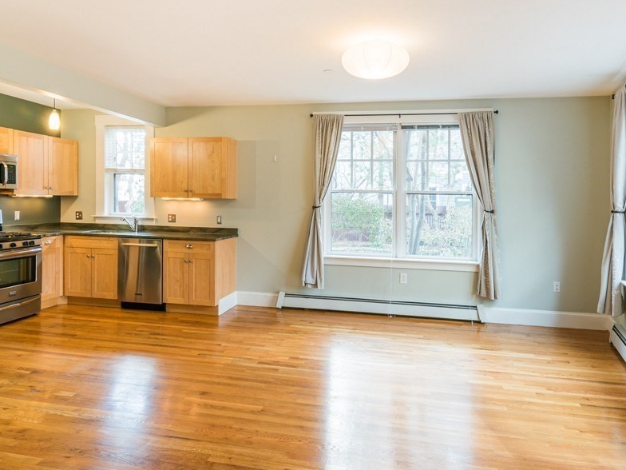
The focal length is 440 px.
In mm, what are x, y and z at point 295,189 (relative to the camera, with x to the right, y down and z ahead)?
(-226, -592, 5654)

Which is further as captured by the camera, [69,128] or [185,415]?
[69,128]

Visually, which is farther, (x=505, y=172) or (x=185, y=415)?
(x=505, y=172)

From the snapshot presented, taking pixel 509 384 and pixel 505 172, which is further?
pixel 505 172

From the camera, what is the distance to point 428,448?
2403 millimetres

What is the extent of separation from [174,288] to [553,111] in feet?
16.0

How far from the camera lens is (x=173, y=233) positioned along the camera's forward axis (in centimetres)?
587

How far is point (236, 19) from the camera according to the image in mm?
3101

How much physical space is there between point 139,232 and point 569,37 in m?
5.16

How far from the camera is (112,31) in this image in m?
3.35

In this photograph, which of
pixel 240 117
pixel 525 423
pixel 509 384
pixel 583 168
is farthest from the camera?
pixel 240 117

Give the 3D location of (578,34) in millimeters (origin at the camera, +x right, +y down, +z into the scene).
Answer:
(1963, -1477, 3169)

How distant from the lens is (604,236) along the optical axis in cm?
475

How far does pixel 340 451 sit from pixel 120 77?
4156 millimetres

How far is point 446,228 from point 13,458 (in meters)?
4.50

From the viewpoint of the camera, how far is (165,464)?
227 cm

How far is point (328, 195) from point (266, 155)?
972 millimetres

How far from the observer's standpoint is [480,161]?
4943mm

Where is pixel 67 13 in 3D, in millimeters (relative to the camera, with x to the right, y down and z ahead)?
(-1669, -1509, 3058)

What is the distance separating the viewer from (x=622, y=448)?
2.39 meters

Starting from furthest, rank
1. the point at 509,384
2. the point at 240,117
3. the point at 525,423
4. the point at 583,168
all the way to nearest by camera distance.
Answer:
the point at 240,117 → the point at 583,168 → the point at 509,384 → the point at 525,423

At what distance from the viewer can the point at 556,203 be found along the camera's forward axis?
4873mm

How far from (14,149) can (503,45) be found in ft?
18.0
